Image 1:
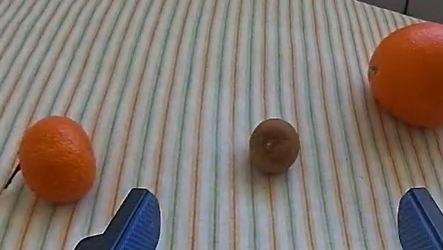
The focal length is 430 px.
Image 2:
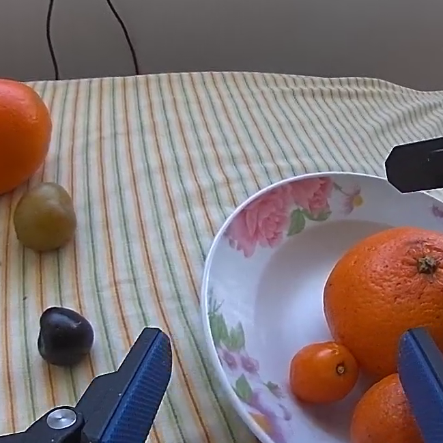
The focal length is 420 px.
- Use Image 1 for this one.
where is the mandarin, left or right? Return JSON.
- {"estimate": "left"}
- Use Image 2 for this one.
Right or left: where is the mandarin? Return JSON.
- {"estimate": "right"}
